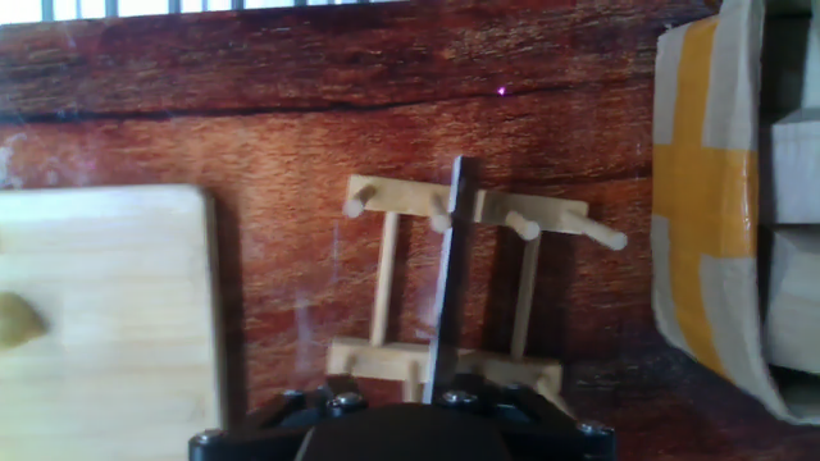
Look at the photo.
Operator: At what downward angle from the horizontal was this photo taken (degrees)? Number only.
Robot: 82
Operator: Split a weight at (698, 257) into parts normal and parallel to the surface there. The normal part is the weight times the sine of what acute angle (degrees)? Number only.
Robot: 7
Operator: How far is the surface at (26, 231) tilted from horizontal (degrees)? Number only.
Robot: 1
